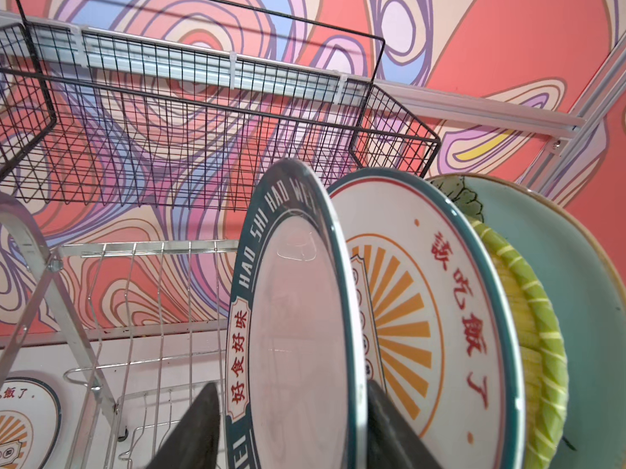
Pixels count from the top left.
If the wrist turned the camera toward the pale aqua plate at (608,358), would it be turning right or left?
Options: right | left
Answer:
right
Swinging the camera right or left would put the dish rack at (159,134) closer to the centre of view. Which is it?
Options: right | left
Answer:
left
